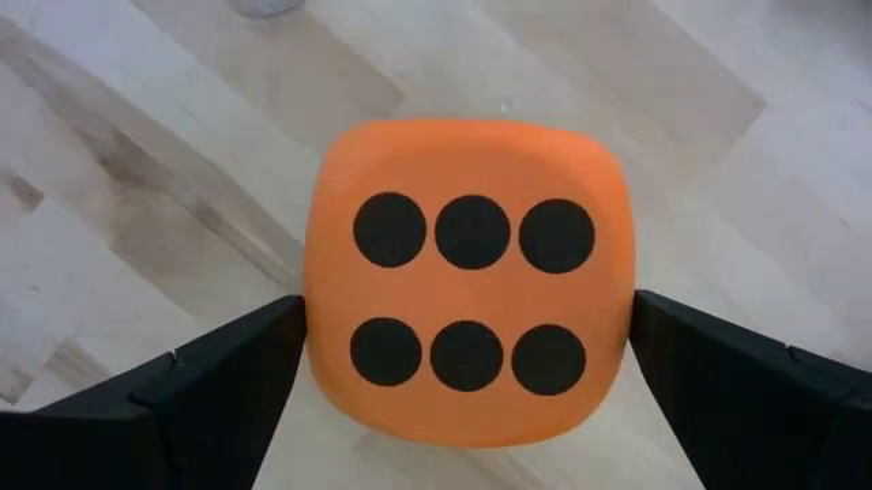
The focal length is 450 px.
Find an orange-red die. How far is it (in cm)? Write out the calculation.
Position in the image: (468, 283)
Edge pixels: (304, 280), (632, 286)
Apparent size = √((632 - 304)² + (286 - 280)²) = 328 px
Physical size ≈ 7.7 cm
Depth = focal length · physical size / apparent size = 450 · 7.7 / 328 = 10.6 cm
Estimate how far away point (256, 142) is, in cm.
18.2
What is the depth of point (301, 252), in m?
0.18
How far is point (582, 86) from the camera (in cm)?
17.4
